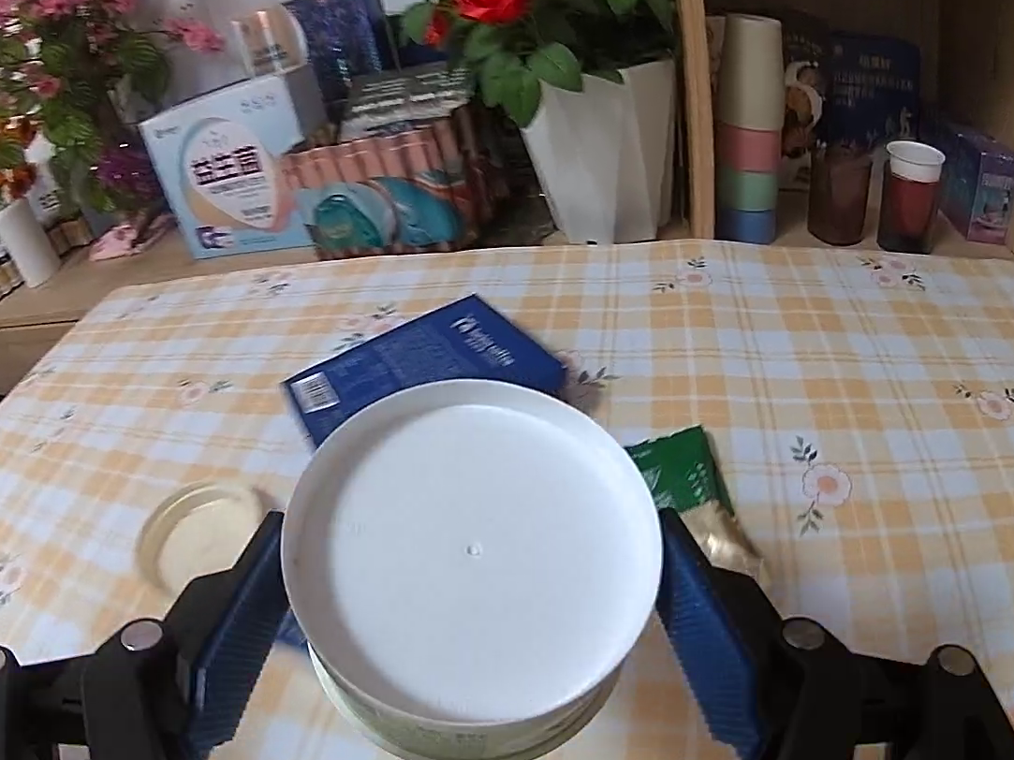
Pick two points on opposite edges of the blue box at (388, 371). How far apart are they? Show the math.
True size ≈ 16.4 cm
Endpoints: (285, 394), (534, 340)
Apparent size = sqrt((534 - 285)^2 + (394 - 340)^2) = 255 px
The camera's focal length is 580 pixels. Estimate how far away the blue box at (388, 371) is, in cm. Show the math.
Depth = focal length * true size / apparent size = 580 * 16.4 / 255 = 37.3 cm
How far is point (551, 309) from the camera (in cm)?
45.9
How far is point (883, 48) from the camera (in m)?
0.52
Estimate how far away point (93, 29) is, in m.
0.72
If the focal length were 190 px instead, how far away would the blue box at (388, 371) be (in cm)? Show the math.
Depth = focal length * true size / apparent size = 190 * 16.4 / 255 = 12.2 cm
